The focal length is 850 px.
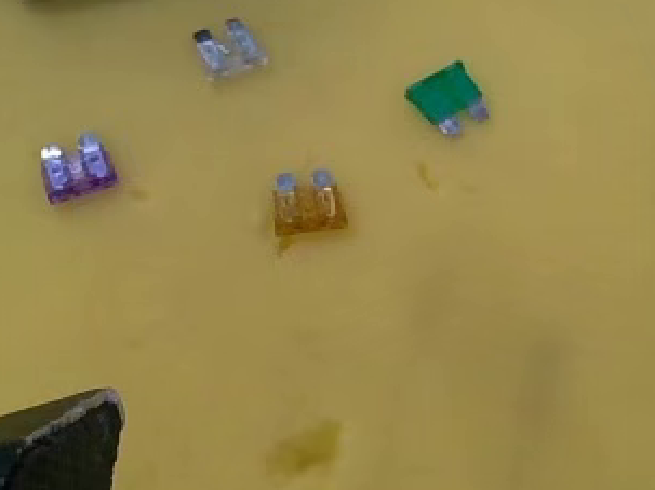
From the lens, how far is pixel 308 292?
0.685 feet

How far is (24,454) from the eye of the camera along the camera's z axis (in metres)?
0.07

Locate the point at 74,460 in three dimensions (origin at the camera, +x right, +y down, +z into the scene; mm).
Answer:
(-26, 22, 85)

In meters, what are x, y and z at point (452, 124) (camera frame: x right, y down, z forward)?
(0.035, -0.033, 0.238)

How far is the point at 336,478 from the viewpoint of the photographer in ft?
0.60

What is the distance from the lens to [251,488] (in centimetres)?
18.2

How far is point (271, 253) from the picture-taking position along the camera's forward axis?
0.21 m

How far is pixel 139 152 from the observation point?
22.9 cm

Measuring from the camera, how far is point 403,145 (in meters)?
0.23

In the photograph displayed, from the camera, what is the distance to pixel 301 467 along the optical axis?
7.29 inches

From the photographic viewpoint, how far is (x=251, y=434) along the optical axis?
0.19 m

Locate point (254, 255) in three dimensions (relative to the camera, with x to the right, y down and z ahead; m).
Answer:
(-0.018, 0.003, 0.213)
